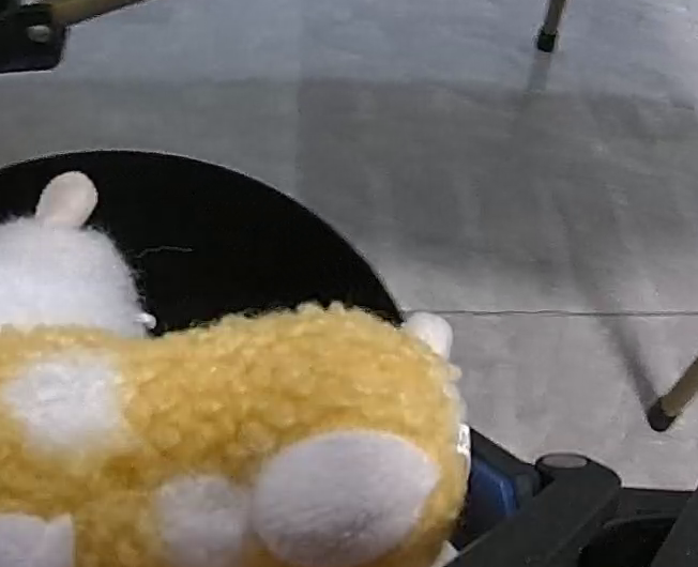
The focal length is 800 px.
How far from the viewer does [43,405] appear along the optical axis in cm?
9.2

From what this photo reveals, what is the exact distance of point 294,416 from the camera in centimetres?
9.5

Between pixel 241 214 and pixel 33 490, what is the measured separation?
0.211m

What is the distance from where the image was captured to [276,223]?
284 millimetres

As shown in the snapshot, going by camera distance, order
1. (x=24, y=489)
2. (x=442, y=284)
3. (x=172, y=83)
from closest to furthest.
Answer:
(x=24, y=489) → (x=442, y=284) → (x=172, y=83)

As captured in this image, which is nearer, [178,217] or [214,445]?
[214,445]

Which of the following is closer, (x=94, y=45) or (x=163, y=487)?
(x=163, y=487)

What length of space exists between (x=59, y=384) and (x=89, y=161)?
20.2cm

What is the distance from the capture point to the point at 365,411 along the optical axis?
0.316 feet

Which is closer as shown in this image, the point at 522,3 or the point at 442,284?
the point at 442,284

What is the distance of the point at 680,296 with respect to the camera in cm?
62.8

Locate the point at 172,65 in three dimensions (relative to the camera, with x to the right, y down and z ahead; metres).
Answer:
(-0.161, -0.205, 0.715)

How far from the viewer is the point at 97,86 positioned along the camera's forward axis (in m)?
0.687

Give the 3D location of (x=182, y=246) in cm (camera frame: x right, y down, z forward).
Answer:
(-6.6, -1.5, 31.2)

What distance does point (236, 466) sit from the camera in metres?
0.094

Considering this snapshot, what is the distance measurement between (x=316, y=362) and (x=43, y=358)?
35 millimetres

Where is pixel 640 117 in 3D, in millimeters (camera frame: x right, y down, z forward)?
(299, -157, 751)

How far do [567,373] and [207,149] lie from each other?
0.344 m

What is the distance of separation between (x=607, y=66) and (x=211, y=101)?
41.9 centimetres

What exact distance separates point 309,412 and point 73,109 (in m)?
0.641

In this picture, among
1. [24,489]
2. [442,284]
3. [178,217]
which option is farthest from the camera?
[442,284]

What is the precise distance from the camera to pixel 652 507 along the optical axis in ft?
0.303

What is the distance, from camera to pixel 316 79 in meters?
0.723
